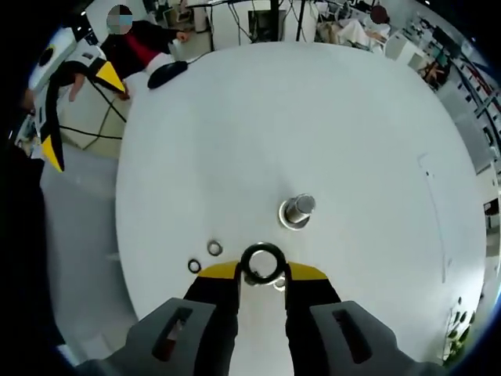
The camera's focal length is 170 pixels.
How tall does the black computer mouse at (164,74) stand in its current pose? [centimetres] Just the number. 3.0
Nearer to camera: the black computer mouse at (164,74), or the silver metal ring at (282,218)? silver metal ring
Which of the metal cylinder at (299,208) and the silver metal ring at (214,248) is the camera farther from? silver metal ring
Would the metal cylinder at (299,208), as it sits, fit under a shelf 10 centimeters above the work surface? yes
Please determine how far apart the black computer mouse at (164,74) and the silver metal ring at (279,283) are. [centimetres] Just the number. 46.7
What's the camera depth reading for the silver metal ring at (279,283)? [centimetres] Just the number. 17.1
